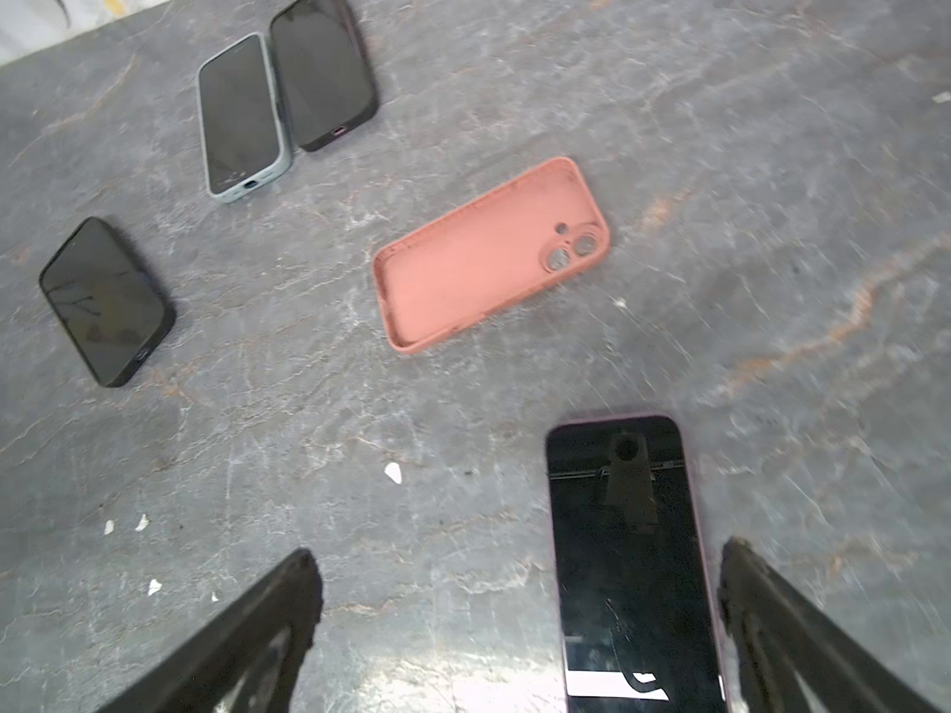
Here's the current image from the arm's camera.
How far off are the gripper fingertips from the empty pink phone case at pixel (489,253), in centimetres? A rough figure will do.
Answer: 20 centimetres
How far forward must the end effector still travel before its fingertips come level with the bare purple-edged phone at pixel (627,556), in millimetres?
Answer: 68 millimetres
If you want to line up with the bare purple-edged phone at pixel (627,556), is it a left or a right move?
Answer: right
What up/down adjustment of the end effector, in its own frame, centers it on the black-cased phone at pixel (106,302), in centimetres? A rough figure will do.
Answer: 3 centimetres down
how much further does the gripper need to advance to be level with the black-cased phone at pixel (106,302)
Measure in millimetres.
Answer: 246 millimetres
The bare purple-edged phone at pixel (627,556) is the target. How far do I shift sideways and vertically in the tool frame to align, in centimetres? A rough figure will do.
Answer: 5 centimetres to the right / 9 centimetres down
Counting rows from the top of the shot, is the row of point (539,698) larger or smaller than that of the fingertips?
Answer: larger
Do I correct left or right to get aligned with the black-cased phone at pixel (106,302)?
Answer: left
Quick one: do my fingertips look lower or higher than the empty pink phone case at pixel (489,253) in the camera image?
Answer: lower
